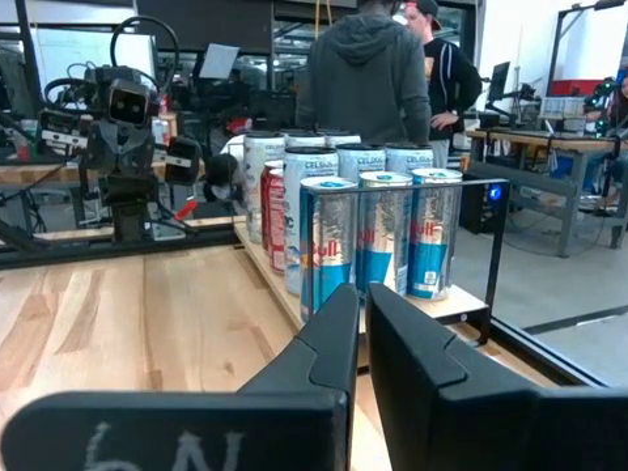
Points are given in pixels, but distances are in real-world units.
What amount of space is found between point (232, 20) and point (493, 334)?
3.442m

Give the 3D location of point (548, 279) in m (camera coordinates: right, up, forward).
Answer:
(1.463, -0.273, 2.588)

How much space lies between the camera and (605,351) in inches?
72.79

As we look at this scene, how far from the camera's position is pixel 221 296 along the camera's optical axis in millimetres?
550

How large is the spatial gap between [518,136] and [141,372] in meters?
3.358

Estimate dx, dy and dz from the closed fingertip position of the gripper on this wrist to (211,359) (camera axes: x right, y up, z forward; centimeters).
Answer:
(-11.5, -10.4, 31.4)

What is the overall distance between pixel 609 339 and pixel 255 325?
2.095m

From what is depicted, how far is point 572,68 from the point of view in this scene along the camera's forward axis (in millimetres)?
3761

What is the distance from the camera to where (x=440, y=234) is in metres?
0.427

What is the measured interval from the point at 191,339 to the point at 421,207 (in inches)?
10.88

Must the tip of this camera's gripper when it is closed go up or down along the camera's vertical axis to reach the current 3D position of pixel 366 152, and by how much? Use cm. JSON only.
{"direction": "up", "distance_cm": 10.2}

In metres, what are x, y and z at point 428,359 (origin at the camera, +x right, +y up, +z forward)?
(0.018, -0.019, 0.066)

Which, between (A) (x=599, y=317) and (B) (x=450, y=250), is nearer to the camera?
(B) (x=450, y=250)

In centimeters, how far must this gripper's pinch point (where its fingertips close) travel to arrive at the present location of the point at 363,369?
31.0

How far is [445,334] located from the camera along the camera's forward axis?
0.248 ft

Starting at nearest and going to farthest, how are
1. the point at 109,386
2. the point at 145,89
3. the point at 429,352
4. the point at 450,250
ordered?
the point at 429,352 < the point at 109,386 < the point at 450,250 < the point at 145,89

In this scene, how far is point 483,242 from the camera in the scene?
3.278 m

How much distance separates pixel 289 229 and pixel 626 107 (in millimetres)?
3747

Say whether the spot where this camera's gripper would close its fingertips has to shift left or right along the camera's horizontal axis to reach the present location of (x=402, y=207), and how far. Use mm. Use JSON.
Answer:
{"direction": "right", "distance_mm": 70}

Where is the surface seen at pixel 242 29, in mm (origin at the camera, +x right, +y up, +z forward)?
(-552, 1605, 3307)

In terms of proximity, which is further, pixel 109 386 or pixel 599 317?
pixel 599 317

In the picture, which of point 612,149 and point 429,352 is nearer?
point 429,352

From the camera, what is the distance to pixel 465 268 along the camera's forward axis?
2773 millimetres

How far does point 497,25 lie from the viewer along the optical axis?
13.615 feet

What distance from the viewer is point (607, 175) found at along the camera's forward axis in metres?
3.175

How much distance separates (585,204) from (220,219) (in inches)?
140.57

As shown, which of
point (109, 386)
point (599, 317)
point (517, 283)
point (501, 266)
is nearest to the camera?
point (109, 386)
